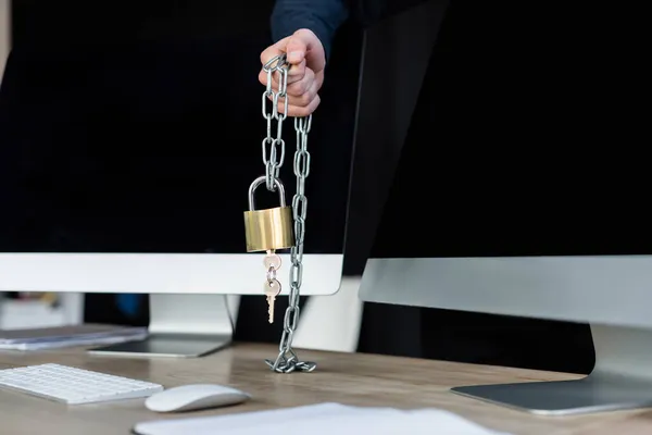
For the key at pixel (272, 296) and the monitor stand at pixel (182, 327), which is farther from the camera?
=> monitor stand
Camera distance of the gold padlock at pixel (268, 222) (m)? Number only.
=> 1.36
Along the viewing direction, how far away is the computer mouse at pixel (195, 398) (m)? Number only.
=> 1.17
How far is the hanging chain at pixel (298, 202) from where the picture was taken (m)? Number only.
=> 1.53
What distance separates the key at pixel (272, 296) from the monitor stand at pixel (182, 327) (m)? Number only.
=> 0.49
closest to cam between point (464, 199) and point (366, 13)?
=> point (464, 199)
Need depth of point (497, 262) from the camera. [m] Number only.
=> 1.30
What's the as-the-crow-flies distance from the gold padlock at pixel (268, 222) to the computer mouse at pixel (195, 398) (m)? Number only.
=> 0.26
